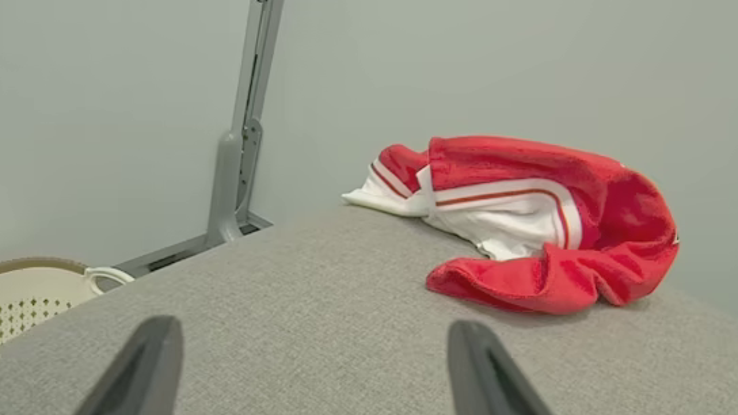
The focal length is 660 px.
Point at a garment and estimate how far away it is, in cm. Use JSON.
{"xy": [562, 214], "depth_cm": 47.0}
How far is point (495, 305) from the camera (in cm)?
42.3
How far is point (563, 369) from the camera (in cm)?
37.9
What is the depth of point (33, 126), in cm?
70.8
